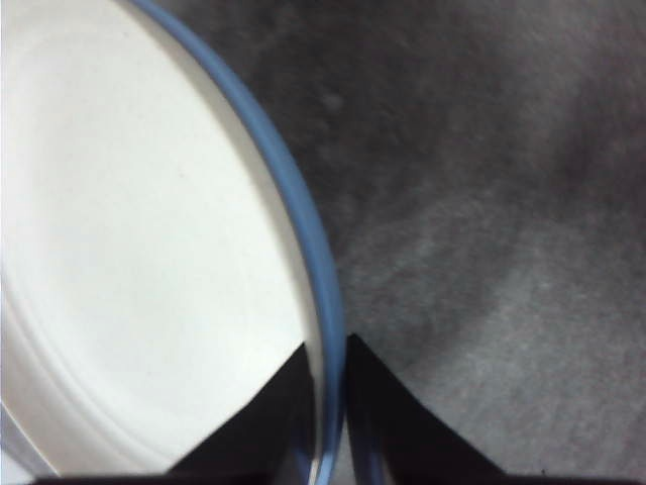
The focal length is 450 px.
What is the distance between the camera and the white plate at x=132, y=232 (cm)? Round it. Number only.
16
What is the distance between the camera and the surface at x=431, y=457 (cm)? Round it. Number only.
7
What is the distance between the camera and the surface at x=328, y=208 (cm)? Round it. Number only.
19
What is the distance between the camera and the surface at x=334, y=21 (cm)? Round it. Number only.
18
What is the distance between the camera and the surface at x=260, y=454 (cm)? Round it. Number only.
7
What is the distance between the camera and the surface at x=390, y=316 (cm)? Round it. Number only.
18
